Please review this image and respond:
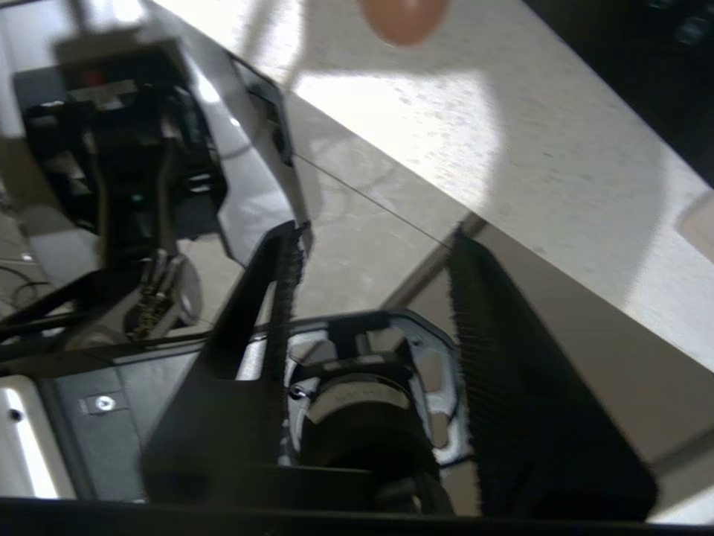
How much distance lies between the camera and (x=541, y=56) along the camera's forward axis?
27.1cm

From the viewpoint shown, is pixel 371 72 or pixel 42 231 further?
pixel 42 231

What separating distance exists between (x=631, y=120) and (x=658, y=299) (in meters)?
0.176

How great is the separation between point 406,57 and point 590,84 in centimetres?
11.2

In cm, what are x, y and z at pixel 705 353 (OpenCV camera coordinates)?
(31.8, 7.9, 45.6)

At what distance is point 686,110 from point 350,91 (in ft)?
0.673

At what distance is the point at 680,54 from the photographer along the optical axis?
277 mm

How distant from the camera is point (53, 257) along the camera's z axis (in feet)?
2.965

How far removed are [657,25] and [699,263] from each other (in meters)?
0.210

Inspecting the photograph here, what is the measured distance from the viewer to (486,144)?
0.986 feet

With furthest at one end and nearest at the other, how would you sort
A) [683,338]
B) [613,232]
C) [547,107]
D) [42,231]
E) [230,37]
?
[42,231], [683,338], [613,232], [547,107], [230,37]

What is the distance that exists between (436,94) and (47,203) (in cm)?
81.7

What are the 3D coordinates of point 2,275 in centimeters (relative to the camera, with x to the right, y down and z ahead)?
(-92.5, 2.0, 120.0)

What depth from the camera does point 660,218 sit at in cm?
35.9

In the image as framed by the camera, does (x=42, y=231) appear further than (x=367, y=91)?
Yes

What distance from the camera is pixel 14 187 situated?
31.61 inches

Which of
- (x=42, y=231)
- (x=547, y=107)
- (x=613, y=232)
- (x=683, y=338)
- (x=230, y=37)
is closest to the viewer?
(x=230, y=37)

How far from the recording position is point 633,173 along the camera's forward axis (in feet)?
1.087

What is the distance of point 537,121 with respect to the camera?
11.67 inches

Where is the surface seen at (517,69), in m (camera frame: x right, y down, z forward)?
(0.089, -0.111, 0.274)

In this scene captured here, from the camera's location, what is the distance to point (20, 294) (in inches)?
48.57

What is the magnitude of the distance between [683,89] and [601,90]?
0.048 metres
